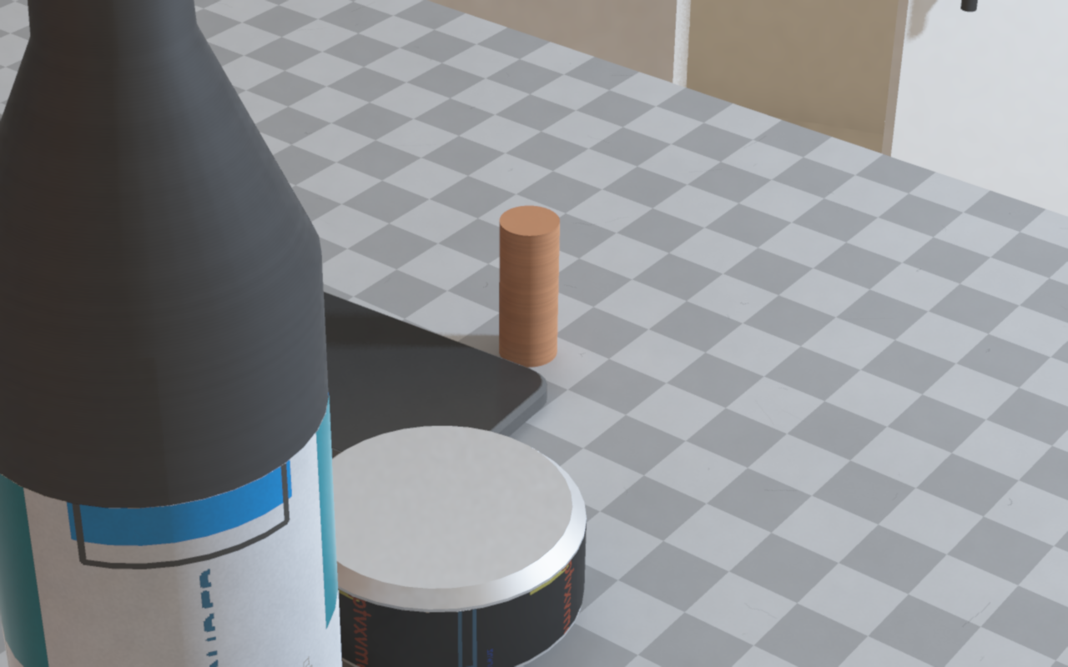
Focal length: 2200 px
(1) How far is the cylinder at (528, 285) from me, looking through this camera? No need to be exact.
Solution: about 74 cm
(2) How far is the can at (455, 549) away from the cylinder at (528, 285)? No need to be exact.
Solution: about 15 cm
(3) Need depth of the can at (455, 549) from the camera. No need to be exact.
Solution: about 62 cm
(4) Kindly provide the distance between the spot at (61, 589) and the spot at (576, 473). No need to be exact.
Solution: about 27 cm
